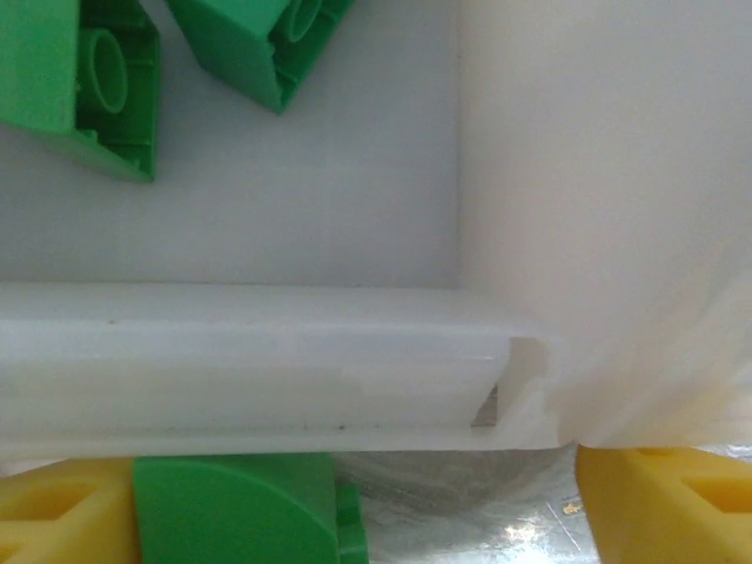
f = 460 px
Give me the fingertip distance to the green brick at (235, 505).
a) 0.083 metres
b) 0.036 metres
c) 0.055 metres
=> b)
